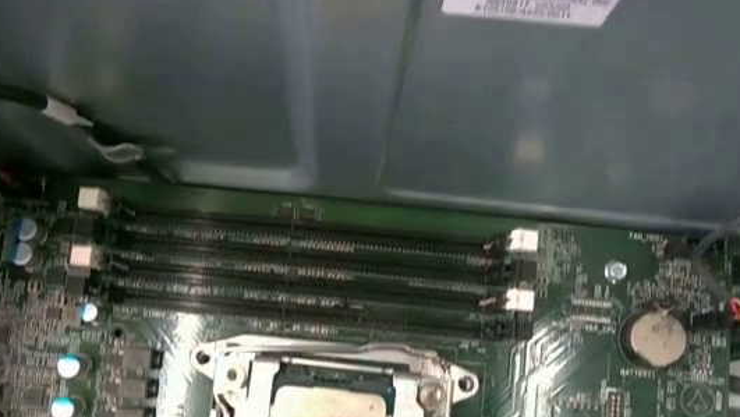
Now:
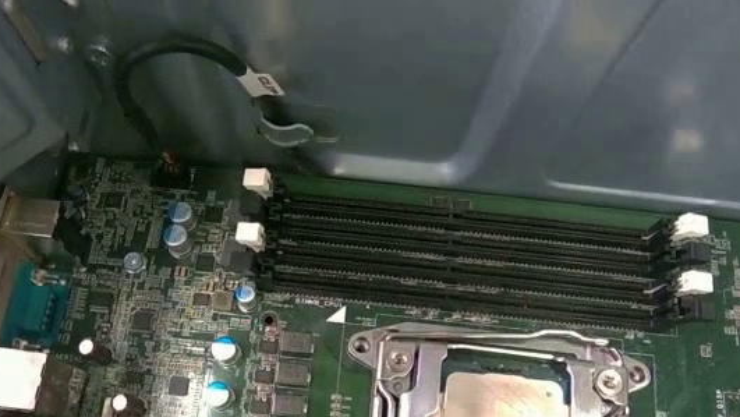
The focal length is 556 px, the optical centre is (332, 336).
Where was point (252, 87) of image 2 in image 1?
[63, 116]
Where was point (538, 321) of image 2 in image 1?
[376, 331]
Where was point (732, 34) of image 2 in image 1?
[494, 91]
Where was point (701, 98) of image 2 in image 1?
[498, 135]
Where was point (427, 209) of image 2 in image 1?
[271, 219]
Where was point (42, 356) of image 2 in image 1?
out of view
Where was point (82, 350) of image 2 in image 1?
out of view
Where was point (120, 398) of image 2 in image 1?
out of view
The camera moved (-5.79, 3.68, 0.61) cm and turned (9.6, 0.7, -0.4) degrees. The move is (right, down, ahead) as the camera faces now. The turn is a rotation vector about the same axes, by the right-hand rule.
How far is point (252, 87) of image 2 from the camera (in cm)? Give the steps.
In image 1: (63, 116)
Lens distortion: small
Corrected for the turn = (63, 116) rotated by (-9.6, -0.7, 0.4) degrees = (69, 215)
Shift in x = 69 - 252 = -183 px
Pixels from centre = 69 - 332 = -263 px
Depth = (focal length · move right - pixels from centre · move ahead) / shift = (556 · (-5.79) - (-263) · 0.61) / (-183) = (-3219.24 - (-160.43)) / (-183) = -3058.81 / (-183) = 16.7 cm
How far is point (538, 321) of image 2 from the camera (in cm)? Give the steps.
In image 1: (376, 331)
Lens distortion: small
Corrected for the turn = (376, 331) rotated by (-9.6, -0.7, 0.4) degrees = (369, 425)
Shift in x = 369 - 538 = -169 px
Pixels from centre = 369 - 332 = 37 px
Depth = (focal length · move right - pixels from centre · move ahead) / shift = (556 · (-5.79) - 37 · 0.61) / (-169) = (-3219.24 - 22.57) / (-169) = -3241.81 / (-169) = 19.2 cm
